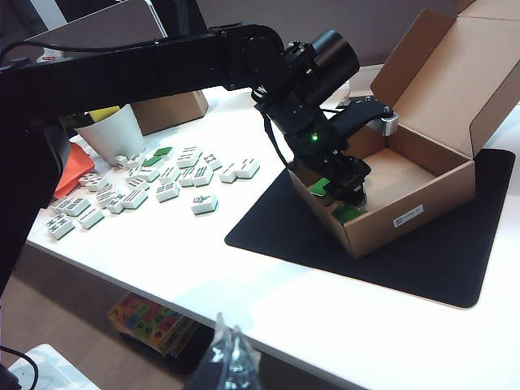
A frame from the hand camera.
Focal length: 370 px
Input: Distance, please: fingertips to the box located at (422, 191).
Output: about 410 mm
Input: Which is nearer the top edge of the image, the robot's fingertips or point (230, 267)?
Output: point (230, 267)
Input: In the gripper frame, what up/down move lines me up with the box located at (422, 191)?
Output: down: 151 mm
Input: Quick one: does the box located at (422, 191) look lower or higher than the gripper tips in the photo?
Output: higher
